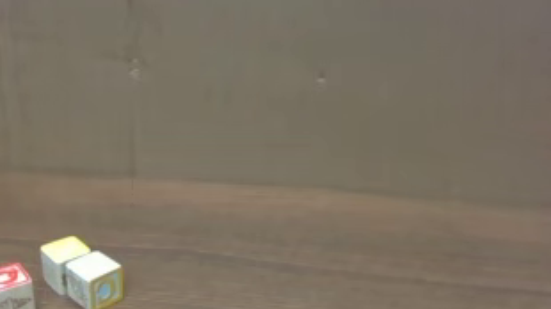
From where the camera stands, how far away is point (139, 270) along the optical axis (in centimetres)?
45.6

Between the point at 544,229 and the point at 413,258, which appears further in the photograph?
the point at 544,229

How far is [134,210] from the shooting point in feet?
1.837

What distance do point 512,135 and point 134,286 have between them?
40.5cm

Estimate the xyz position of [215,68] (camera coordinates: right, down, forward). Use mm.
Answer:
(-63, -88, 600)

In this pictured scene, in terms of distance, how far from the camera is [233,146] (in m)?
0.627

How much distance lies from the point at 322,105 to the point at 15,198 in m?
0.332

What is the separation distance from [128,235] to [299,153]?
0.686 ft

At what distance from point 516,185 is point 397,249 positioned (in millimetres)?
180

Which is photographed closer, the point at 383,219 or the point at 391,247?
the point at 391,247

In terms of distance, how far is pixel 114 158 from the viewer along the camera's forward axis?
2.084ft

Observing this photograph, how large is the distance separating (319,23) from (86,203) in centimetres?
29.1

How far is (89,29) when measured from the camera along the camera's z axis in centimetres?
58.9

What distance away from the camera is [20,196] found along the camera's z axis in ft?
1.861

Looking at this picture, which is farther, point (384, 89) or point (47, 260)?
point (384, 89)

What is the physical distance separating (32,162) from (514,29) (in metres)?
0.517

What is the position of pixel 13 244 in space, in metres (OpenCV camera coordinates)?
(-0.231, 0.078, 0.479)

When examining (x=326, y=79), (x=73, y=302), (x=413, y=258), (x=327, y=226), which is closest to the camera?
(x=73, y=302)

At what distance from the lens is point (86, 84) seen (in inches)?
23.93

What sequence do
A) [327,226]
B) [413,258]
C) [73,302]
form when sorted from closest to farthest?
[73,302] → [413,258] → [327,226]

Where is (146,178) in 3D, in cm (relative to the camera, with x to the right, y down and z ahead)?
(-14.5, 2.7, 63.4)

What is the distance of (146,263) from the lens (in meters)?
0.469

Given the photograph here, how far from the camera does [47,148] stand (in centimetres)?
63.2
